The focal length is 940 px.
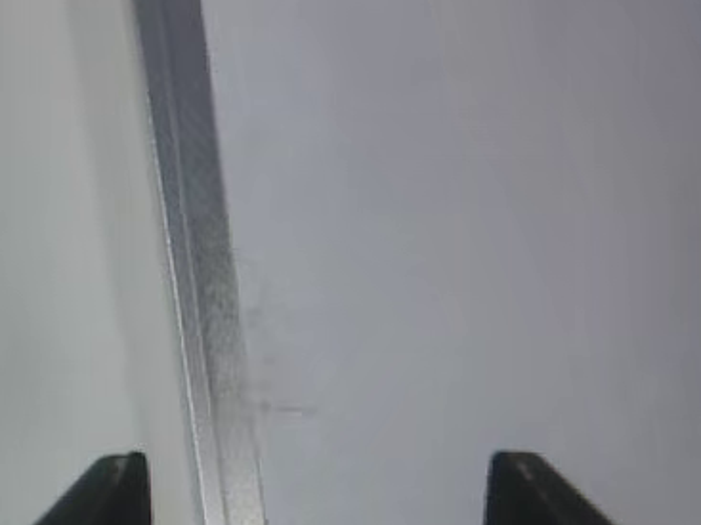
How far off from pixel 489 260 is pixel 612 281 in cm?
3.8

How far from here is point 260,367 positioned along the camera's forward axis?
25.4 cm

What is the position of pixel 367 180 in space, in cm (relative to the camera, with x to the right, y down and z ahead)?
(0.4, -2.2, 24.8)

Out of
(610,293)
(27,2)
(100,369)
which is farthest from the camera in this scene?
(610,293)

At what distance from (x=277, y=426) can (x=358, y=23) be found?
110 millimetres

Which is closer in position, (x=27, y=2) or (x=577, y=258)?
(x=27, y=2)

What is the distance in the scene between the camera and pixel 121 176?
0.765ft

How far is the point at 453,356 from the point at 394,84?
0.255 ft

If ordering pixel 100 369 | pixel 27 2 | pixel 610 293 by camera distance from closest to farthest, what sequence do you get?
1. pixel 27 2
2. pixel 100 369
3. pixel 610 293

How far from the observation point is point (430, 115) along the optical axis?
24.7cm

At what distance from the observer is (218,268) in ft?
0.803

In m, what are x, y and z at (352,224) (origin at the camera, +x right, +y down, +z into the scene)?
(0.000, -0.010, 0.250)

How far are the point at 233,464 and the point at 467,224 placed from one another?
0.092 meters

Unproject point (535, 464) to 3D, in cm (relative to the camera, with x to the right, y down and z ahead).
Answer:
(2.2, 2.4, 11.3)

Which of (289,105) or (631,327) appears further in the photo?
(631,327)

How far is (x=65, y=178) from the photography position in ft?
0.755

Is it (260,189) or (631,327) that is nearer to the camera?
(260,189)

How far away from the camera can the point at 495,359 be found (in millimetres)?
269

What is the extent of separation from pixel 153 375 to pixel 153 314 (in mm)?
17

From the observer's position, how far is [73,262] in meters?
0.236

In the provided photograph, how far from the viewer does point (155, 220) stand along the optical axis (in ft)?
0.781

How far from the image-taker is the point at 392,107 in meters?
0.245
